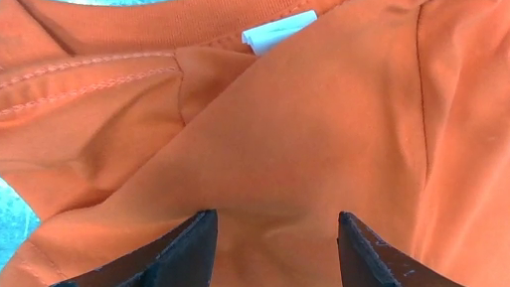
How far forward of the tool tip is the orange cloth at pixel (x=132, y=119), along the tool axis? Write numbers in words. two centimetres
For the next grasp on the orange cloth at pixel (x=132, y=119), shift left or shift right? left
